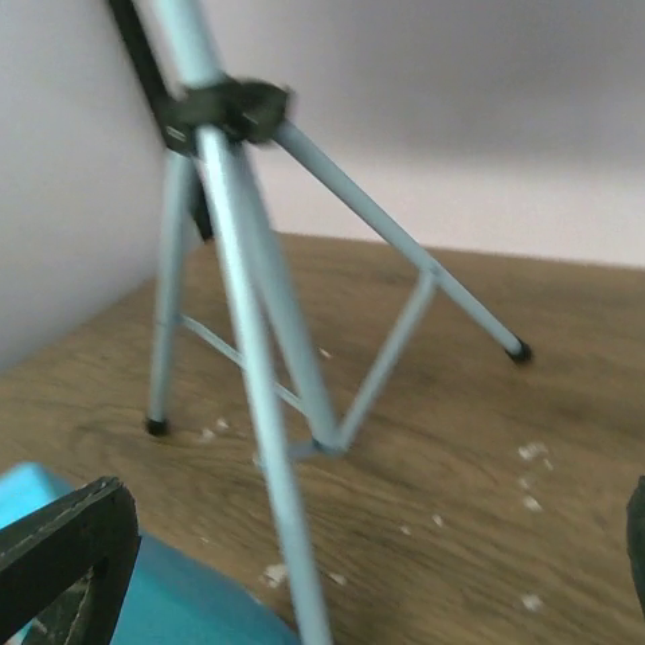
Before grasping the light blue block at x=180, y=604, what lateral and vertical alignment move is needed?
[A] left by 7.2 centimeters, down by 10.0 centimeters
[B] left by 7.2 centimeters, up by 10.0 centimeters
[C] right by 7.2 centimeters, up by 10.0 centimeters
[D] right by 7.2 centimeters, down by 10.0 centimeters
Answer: A
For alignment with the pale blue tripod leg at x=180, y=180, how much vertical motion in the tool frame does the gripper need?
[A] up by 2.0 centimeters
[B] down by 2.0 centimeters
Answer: A
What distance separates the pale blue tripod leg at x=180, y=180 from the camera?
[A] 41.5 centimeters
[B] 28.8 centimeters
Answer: B
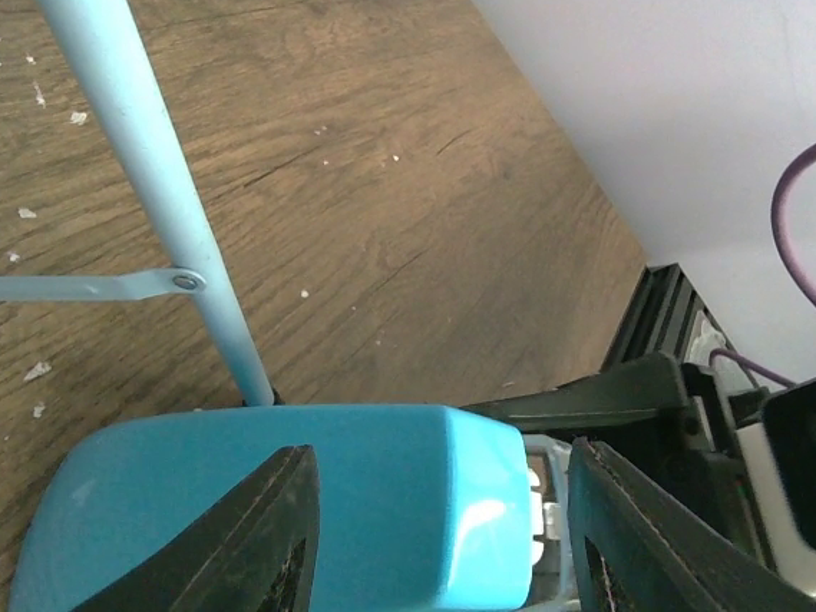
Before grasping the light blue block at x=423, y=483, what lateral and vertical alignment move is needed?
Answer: Left by 0.4 centimeters, down by 1.4 centimeters
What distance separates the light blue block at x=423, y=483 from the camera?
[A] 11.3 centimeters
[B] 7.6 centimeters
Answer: A
